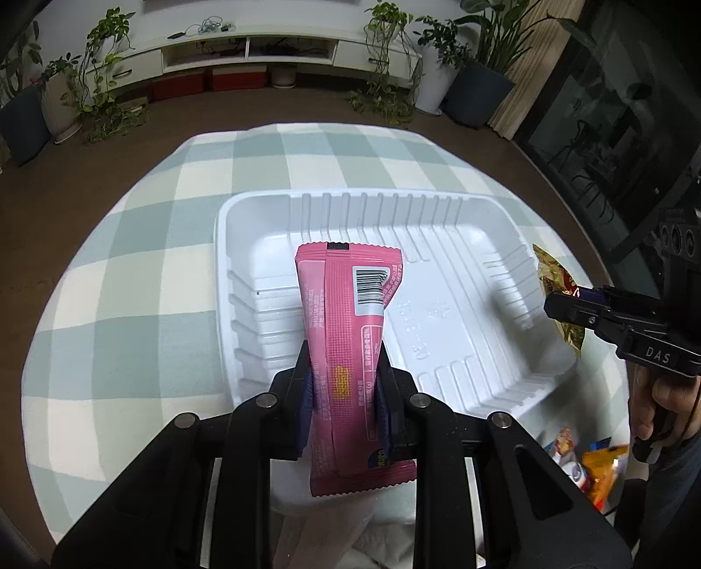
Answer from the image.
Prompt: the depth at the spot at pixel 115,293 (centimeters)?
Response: 14.3 cm

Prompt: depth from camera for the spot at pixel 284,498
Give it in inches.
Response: 4.4 in

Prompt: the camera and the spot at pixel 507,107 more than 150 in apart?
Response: no

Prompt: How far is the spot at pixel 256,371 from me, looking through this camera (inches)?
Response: 5.3 in

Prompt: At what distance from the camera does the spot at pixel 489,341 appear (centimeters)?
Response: 19.7 cm

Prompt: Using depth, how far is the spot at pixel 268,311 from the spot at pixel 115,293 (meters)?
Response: 0.117 m

